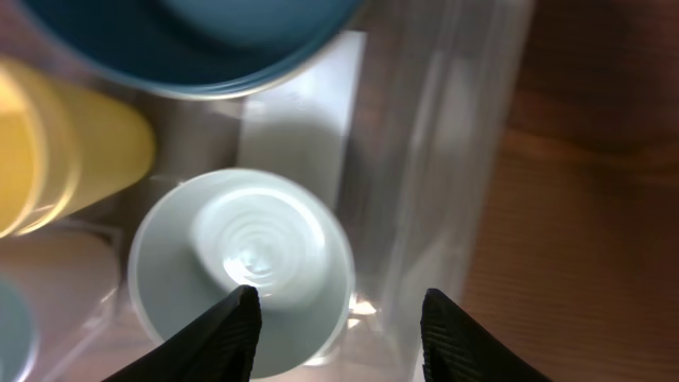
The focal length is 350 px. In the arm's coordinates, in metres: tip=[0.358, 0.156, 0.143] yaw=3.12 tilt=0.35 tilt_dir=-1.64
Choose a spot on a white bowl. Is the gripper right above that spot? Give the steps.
White bowl: at (213, 210)
Where the gripper would land: (333, 229)
Offset right in the image ≈ -0.078 m
Offset up in the image ≈ 0.011 m
Image right, in the arm's axes = (cos(yaw), sin(yaw)) = (cos(3.12), sin(3.12)) = (-1.000, 0.022)
Image up, in the arm's axes = (-sin(yaw), cos(yaw)) = (-0.022, -1.000)
Move = offset right * image right + offset up * image up = -0.078 * (-1.000, 0.022) + 0.011 * (-0.022, -1.000) = (0.078, -0.013) m
New position = tip + move = (0.358, 0.156) + (0.078, -0.013) = (0.436, 0.143) m
Distance to move = sqrt(0.078^2 + (-0.013)^2) = 0.079 m
Lined up (within 0.02 m)? 0.079 >= 0.02, so no
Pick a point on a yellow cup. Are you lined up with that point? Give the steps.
Yellow cup: at (76, 138)
Where the gripper would land: (333, 229)
Offset right in the image ≈ -0.115 m
Offset up in the image ≈ 0.053 m
Image right, in the arm's axes = (cos(yaw), sin(yaw)) = (cos(3.12), sin(3.12)) = (-1.000, 0.022)
Image up, in the arm's axes = (-sin(yaw), cos(yaw)) = (-0.022, -1.000)
Move = offset right * image right + offset up * image up = -0.115 * (-1.000, 0.022) + 0.053 * (-0.022, -1.000) = (0.114, -0.056) m
New position = tip + move = (0.358, 0.156) + (0.114, -0.056) = (0.472, 0.100) m
Distance to move = sqrt(0.114^2 + (-0.056)^2) = 0.127 m
Lined up (within 0.02 m)? 0.127 >= 0.02, so no
